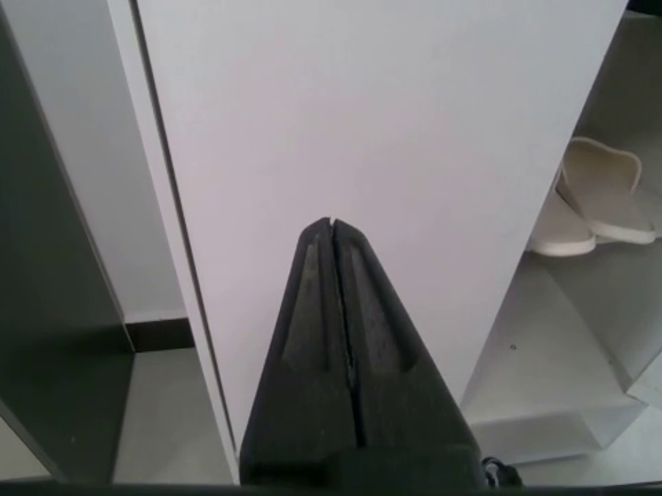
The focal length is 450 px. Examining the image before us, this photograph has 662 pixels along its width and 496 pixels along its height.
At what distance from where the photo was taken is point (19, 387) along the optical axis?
386 mm

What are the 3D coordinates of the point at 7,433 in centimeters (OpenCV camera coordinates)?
(-30.1, 17.3, 38.8)

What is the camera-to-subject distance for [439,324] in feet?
1.30

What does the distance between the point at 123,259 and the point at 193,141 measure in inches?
16.99

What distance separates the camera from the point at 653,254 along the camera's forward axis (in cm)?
51.5

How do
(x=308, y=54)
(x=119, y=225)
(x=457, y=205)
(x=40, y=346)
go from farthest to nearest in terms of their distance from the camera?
(x=119, y=225) → (x=40, y=346) → (x=457, y=205) → (x=308, y=54)

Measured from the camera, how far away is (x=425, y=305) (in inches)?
14.91

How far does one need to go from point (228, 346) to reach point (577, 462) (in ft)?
1.80

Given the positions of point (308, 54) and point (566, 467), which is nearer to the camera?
point (308, 54)

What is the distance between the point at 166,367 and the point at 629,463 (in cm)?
69.2

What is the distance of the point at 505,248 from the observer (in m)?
0.35

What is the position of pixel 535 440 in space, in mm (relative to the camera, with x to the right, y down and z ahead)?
(277, 262, 625)

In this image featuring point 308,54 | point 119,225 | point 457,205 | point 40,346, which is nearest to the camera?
point 308,54

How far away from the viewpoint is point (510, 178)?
31.3 centimetres

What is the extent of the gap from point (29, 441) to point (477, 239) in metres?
0.45

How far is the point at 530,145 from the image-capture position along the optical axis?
299 mm

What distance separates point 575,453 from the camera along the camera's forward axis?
624 millimetres

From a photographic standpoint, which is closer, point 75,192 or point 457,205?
point 457,205

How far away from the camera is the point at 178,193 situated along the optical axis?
0.894 feet

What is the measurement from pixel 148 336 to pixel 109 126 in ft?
1.20

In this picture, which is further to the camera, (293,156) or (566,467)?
(566,467)

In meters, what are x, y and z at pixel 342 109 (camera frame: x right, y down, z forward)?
(0.006, -0.080, 0.261)

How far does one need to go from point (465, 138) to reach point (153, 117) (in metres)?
0.19
